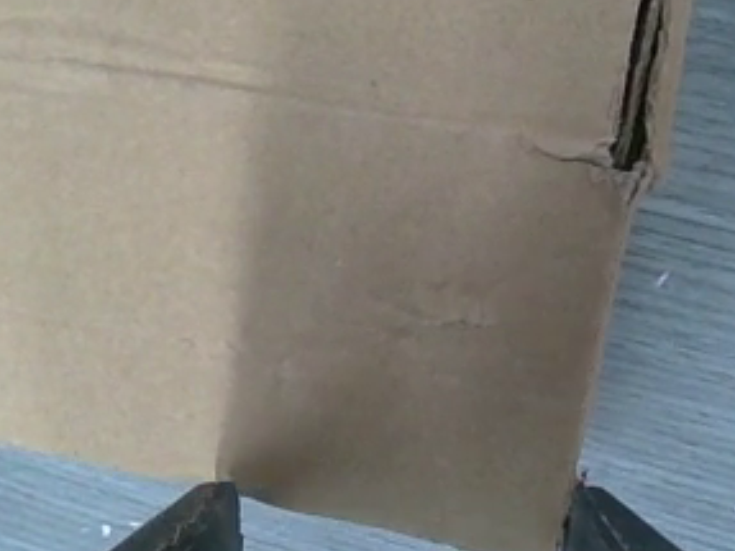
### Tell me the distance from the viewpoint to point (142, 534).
0.119 m

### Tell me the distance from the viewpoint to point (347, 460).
0.147 m

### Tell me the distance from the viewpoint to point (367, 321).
0.144 m

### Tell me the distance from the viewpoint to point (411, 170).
0.140 m

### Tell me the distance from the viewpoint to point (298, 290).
0.146 m

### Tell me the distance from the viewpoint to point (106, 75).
0.149 m

